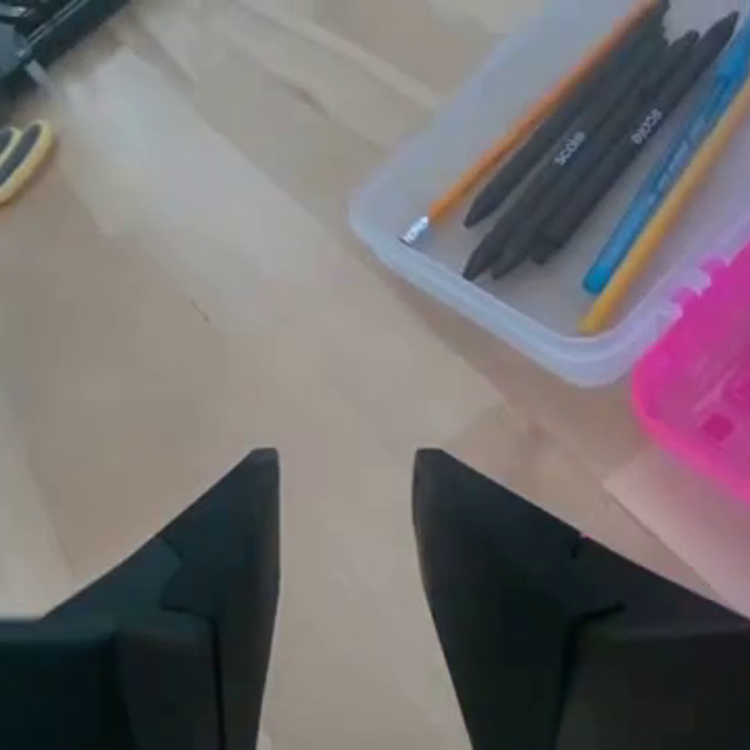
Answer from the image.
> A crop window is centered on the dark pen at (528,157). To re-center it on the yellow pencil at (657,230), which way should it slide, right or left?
right
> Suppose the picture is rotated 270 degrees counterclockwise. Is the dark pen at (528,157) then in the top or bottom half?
bottom
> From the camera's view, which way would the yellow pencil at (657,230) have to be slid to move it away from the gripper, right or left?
right
